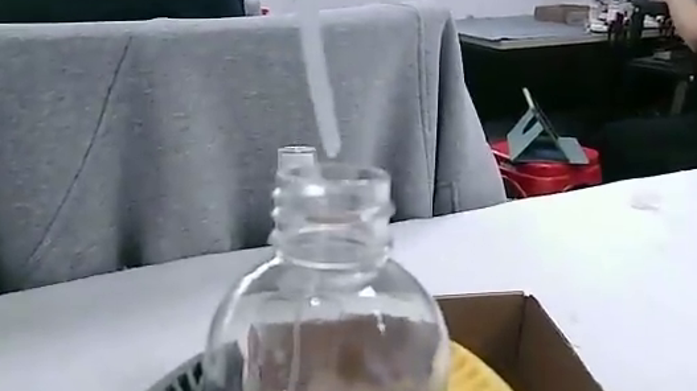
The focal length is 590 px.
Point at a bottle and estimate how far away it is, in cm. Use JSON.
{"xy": [327, 358], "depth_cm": 9.2}
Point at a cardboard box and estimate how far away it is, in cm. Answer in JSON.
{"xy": [504, 326], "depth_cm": 33.4}
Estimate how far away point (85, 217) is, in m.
0.450
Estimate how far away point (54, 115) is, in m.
0.414
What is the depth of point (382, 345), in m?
0.094
